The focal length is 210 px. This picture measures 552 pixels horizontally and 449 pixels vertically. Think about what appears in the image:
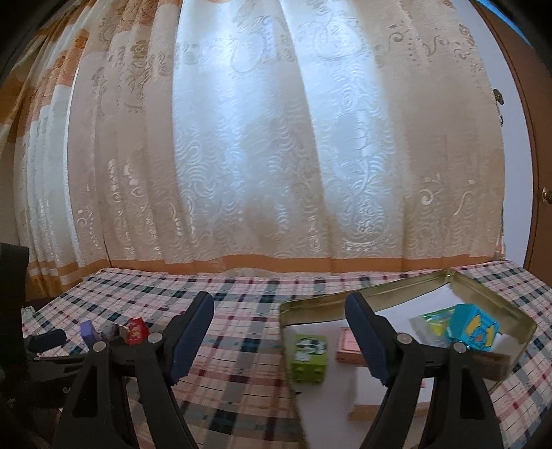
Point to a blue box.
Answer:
[474, 326]

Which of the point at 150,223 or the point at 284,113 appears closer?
the point at 284,113

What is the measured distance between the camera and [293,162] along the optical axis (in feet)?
1.096

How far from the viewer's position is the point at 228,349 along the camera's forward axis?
0.227 m

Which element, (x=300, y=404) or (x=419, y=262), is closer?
(x=300, y=404)

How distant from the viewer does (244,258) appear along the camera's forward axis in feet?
1.435

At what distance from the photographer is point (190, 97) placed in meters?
0.315

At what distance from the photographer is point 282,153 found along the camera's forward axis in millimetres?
334

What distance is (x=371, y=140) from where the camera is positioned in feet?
1.004

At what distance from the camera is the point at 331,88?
0.951ft

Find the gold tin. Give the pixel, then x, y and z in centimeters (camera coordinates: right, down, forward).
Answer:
(379, 297), at (13.6, 8.0, 25.5)

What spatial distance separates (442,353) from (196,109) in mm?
455

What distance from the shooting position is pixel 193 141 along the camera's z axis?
0.343 m

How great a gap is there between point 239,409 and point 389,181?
385mm

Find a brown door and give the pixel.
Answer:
(538, 172)

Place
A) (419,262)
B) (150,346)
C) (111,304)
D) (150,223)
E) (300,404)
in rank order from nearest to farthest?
(150,346)
(300,404)
(111,304)
(419,262)
(150,223)

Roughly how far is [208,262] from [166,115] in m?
0.318

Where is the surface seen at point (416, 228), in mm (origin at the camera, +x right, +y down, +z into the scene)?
(269, -19, 352)

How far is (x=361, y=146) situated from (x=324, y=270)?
239mm

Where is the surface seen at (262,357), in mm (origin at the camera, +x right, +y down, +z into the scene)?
(-18, 136, 215)

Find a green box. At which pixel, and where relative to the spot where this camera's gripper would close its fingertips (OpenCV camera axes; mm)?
(308, 359), offset (25, 69, 32)

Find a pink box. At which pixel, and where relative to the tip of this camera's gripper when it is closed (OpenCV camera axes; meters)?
(348, 349), offset (0.069, 0.075, 0.055)
